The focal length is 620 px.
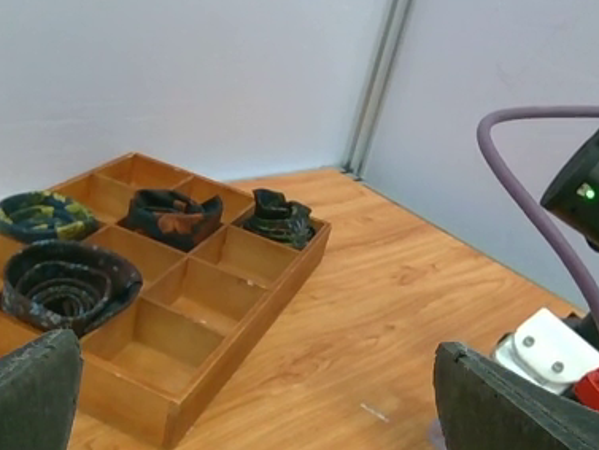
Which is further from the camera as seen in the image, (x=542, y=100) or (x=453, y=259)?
(x=542, y=100)

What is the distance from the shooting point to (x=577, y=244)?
84.8 cm

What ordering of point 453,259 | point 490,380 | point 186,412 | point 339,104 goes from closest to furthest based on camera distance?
point 490,380, point 186,412, point 453,259, point 339,104

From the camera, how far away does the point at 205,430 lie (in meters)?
0.44

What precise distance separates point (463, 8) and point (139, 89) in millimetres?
479

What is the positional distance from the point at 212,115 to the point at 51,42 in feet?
0.79

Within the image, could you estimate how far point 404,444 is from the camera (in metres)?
0.48

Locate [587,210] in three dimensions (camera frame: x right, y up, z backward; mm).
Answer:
(172, 8, -385)

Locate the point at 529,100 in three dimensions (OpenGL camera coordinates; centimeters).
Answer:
(30.7, 16.5, -86.7)

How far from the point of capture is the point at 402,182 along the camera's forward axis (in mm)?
1028

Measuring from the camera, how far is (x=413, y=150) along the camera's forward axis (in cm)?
100.5

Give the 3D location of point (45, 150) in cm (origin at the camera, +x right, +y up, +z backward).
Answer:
(-28.4, 8.3, -68.1)

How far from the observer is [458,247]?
840 millimetres

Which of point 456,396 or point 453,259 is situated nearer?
point 456,396

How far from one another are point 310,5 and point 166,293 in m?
0.50

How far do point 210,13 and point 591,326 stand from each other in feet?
1.84

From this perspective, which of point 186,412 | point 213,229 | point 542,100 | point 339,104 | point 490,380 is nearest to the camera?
point 490,380

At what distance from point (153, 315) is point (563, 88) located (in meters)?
0.62

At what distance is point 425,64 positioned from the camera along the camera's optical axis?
3.182 feet

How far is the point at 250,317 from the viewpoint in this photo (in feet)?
1.64

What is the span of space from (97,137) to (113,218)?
12.2cm

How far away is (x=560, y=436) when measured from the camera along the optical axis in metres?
0.09

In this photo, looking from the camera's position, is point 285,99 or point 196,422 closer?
point 196,422
